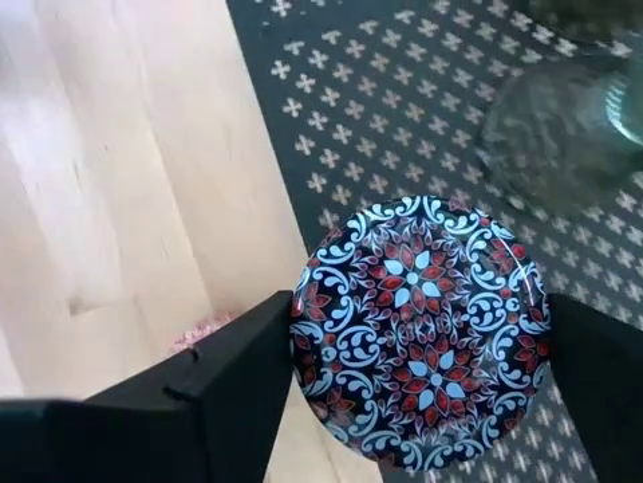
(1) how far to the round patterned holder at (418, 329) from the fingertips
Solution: 13 mm in a straight line.
